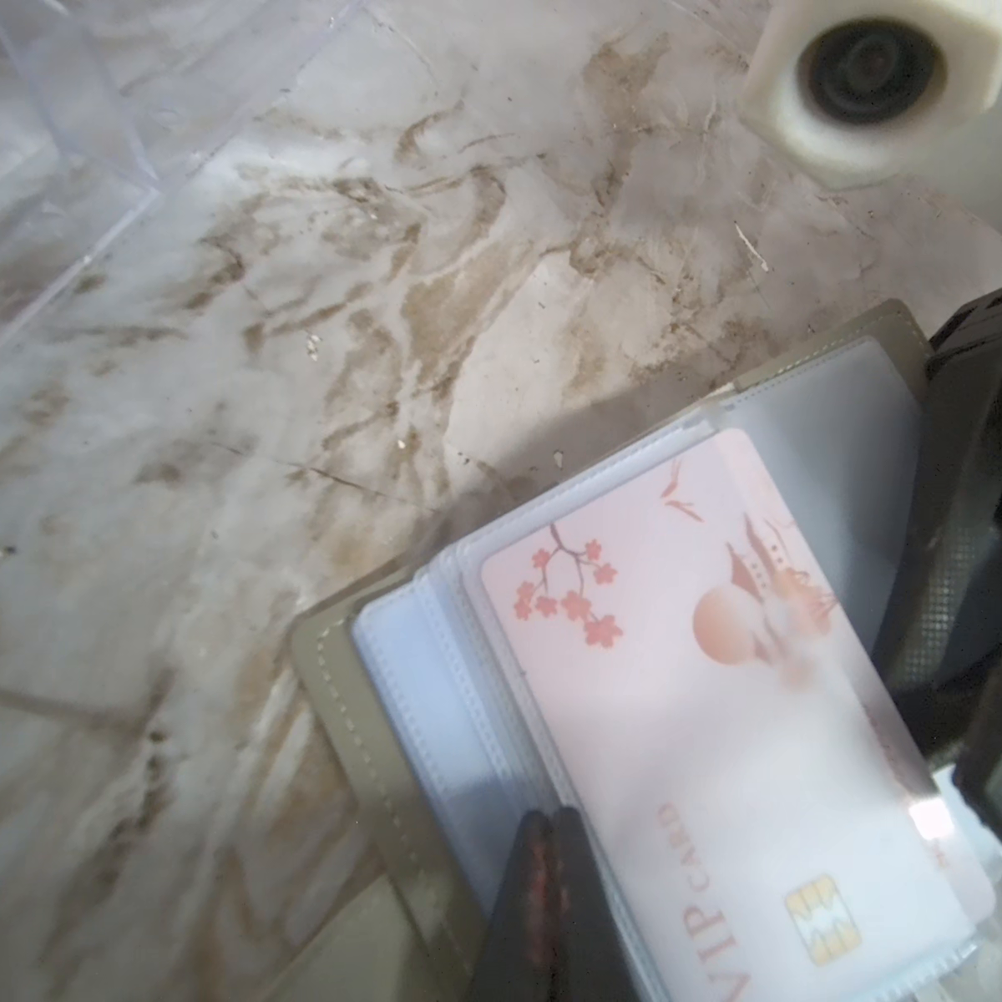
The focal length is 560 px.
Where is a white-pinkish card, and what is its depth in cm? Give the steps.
Pixel: (796, 871)
Endpoints: (593, 827), (876, 677)
Apparent span = sqrt((876 - 593)^2 + (827 - 677)^2) = 320 px
Actual span: about 5.2 cm
Distance from the camera = focal length * actual span / apparent span = 560 * 5.2 / 320 = 9.1 cm
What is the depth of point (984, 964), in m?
0.13
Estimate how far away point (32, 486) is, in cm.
9.4
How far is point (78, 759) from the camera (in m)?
0.08
